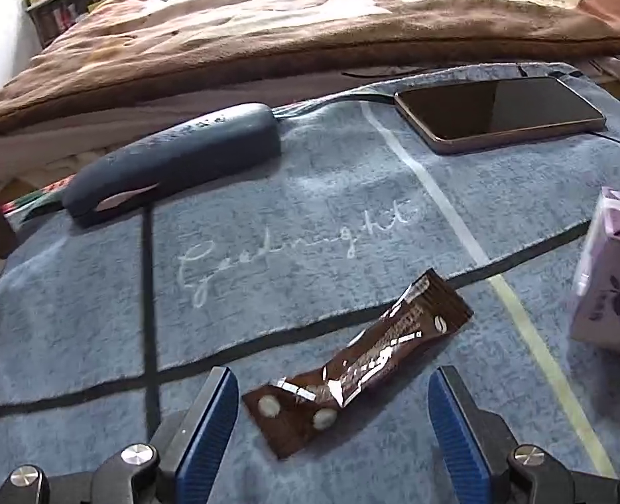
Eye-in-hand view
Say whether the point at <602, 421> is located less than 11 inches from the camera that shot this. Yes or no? yes
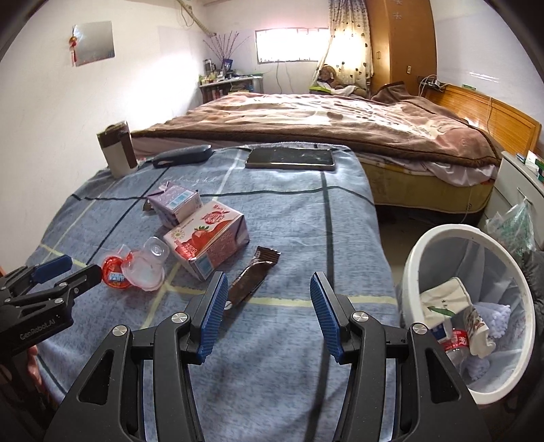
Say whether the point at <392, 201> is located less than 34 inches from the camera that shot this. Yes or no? yes
